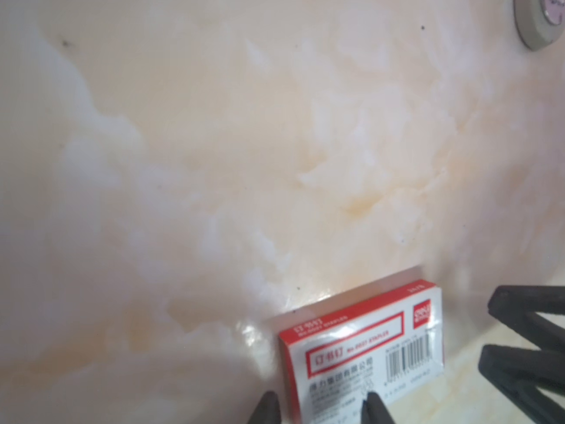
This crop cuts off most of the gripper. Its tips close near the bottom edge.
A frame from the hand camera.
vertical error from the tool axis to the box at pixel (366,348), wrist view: 0.7 centimetres up
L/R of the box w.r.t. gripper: right
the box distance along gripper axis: 1.8 centimetres
